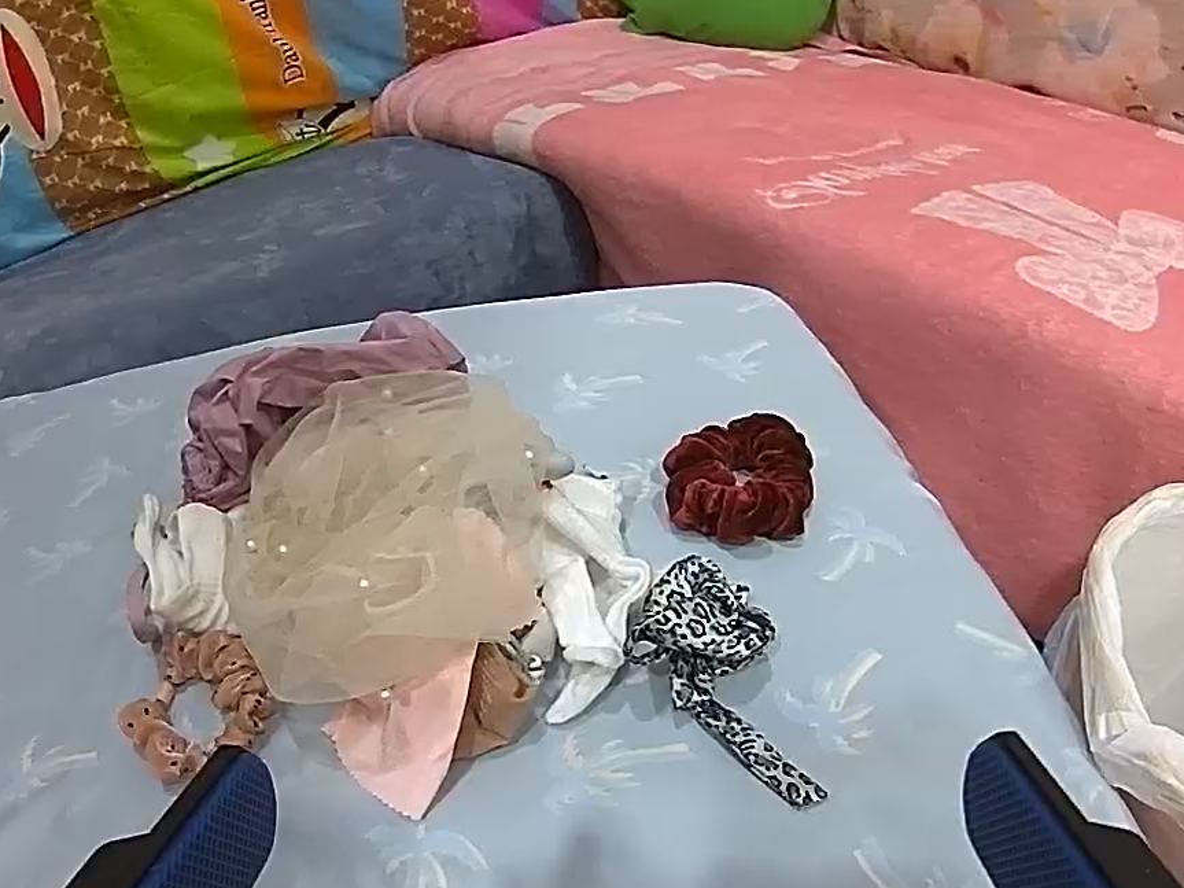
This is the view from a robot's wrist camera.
If the mauve cloth @ (255, 401) were pushed to the right in the image, would it end up nearer the photo's centre?
Answer:
yes
If this photo were printed as a transparency, would the mauve cloth @ (255, 401) appear on the left or right when viewed face-down?
Answer:
right
Laying a cloth over one half of the frame, right or left, which half leaves the part of the blue cushion @ (346, 234) uncovered?
Answer:
right
